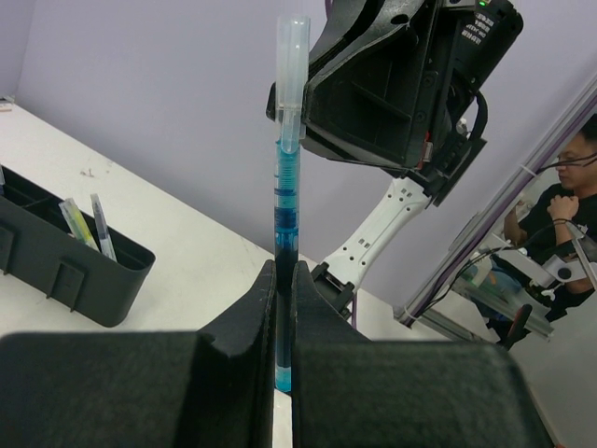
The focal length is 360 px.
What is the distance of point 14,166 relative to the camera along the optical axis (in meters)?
0.61

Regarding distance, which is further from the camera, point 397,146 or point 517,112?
point 517,112

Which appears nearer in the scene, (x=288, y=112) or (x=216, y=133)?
(x=288, y=112)

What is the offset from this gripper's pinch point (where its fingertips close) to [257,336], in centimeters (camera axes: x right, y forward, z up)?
(-0.2, -7.1, 0.1)

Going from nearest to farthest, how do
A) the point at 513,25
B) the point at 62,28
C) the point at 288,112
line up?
the point at 288,112 < the point at 513,25 < the point at 62,28

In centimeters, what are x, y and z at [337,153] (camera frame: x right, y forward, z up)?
(1.6, 18.0, 3.6)

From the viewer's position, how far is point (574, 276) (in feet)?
2.29

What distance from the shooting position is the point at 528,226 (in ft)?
5.28

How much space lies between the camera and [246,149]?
31.17 inches

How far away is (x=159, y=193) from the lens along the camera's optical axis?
30.77 inches

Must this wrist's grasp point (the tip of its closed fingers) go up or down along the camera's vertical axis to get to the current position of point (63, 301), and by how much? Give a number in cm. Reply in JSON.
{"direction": "down", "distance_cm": 6.9}

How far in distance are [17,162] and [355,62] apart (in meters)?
0.70

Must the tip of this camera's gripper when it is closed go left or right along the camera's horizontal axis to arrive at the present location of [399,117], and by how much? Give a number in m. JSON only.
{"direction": "right", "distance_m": 0.055}

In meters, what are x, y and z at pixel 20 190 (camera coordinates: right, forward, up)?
(-0.356, 0.452, 0.045)

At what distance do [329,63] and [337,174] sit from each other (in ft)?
2.12

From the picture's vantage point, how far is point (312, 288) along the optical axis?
4.40 inches

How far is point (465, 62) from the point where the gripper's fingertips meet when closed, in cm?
20.4

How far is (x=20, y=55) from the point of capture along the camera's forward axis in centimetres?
78.0

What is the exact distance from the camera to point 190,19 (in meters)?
0.72

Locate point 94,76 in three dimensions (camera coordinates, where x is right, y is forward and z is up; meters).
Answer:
(-0.456, 0.783, 0.328)

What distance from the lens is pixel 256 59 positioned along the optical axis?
2.386 feet

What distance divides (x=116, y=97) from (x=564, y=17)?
0.89 m

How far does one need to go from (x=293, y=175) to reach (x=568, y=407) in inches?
117.83

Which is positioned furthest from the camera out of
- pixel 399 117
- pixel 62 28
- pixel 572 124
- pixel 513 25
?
pixel 62 28

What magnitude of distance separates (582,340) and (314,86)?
120.70 inches

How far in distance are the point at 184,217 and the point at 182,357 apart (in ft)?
2.49

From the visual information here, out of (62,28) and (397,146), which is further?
(62,28)
